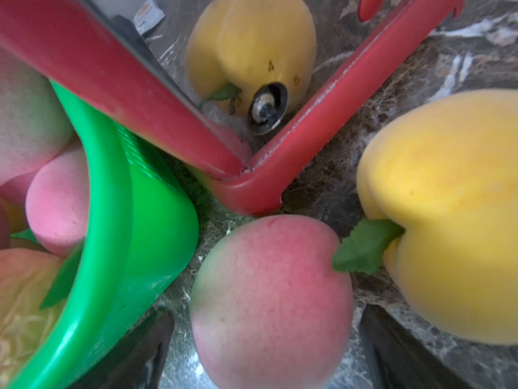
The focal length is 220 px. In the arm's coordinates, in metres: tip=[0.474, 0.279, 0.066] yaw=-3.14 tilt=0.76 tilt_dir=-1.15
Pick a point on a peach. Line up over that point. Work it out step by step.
Peach: at (272, 301)
Spot straight below the gripper: (269, 317)
Offset right in the image ≈ 0.008 m
Offset up in the image ≈ 0.009 m
Image right, in the arm's axes = (cos(yaw), sin(yaw)) = (cos(-3.14), sin(-3.14)) = (-1.000, -0.002)
Image up, in the arm's axes = (-sin(yaw), cos(yaw)) = (0.002, -1.000)
Move = offset right × image right + offset up × image up = 0.008 × (-1.000, -0.002) + 0.009 × (0.002, -1.000) = (-0.008, -0.009) m
Target = tip + move = (0.474, 0.279) + (-0.008, -0.009) = (0.466, 0.270) m
Distance to move = √((-0.008)² + (-0.009)²) = 0.012 m
Lined up before the move (within 0.02 m)? 0.012 < 0.02, so yes
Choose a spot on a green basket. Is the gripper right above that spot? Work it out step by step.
Green basket: at (143, 224)
Spot straight below the gripper: (269, 317)
Offset right in the image ≈ -0.061 m
Offset up in the image ≈ 0.037 m
Image right, in the arm's axes = (cos(yaw), sin(yaw)) = (cos(-3.14), sin(-3.14)) = (-1.000, -0.002)
Image up, in the arm's axes = (-sin(yaw), cos(yaw)) = (0.002, -1.000)
Move = offset right × image right + offset up × image up = -0.061 × (-1.000, -0.002) + 0.037 × (0.002, -1.000) = (0.061, -0.037) m
Target = tip + move = (0.474, 0.279) + (0.061, -0.037) = (0.535, 0.242) m
Distance to move = √(0.061² + (-0.037)²) = 0.071 m
Lined up (within 0.02 m)? 0.071 ≥ 0.02, so no
